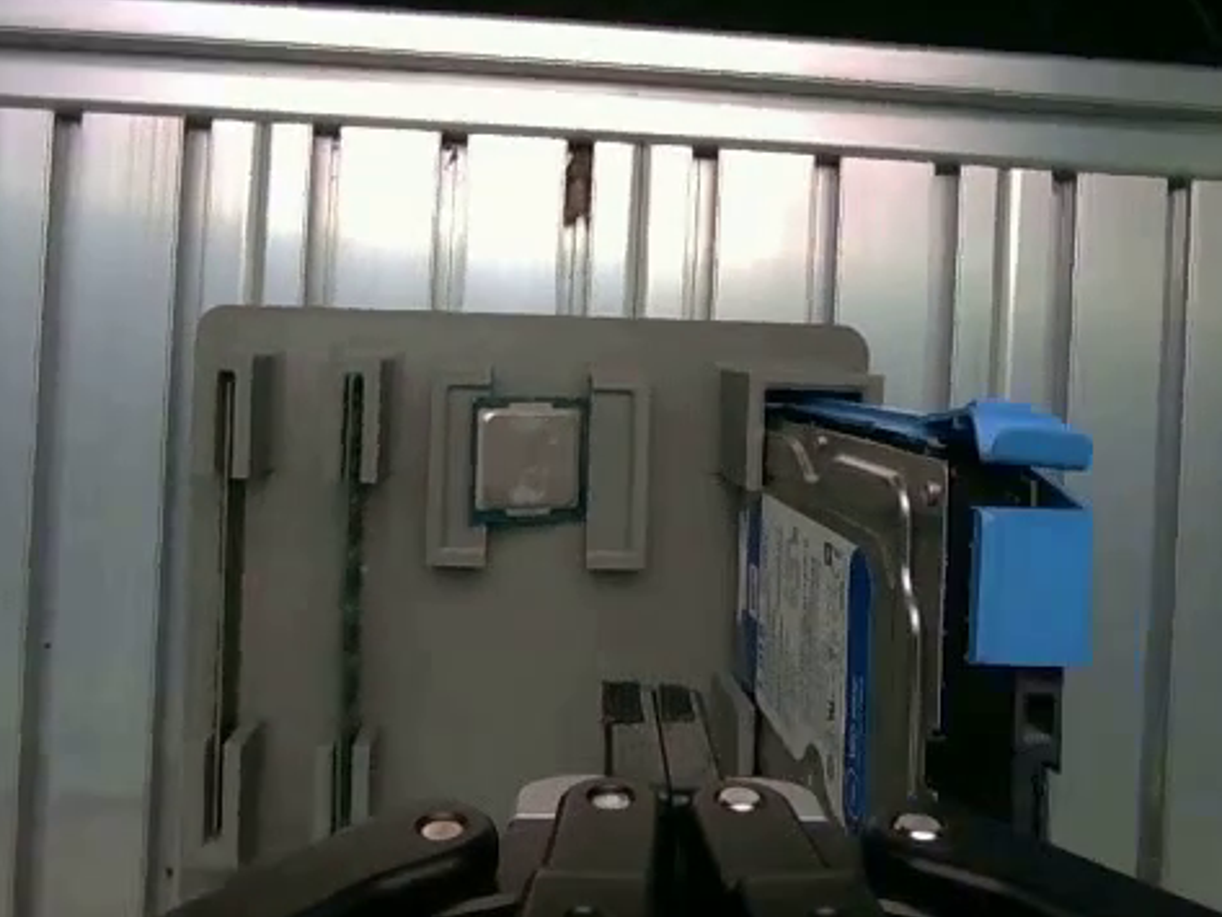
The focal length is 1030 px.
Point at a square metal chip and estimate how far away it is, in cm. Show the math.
Position in the image: (530, 443)
Edges: (528, 401), (528, 517)
Span in the image = 517 - 401 = 116 px
Actual span: about 3.5 cm
Depth = focal length * actual span / span in the image = 1030 * 3.5 / 116 = 31.1 cm
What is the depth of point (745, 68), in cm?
32.8
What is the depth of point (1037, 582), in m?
0.17
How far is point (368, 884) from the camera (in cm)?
9.6
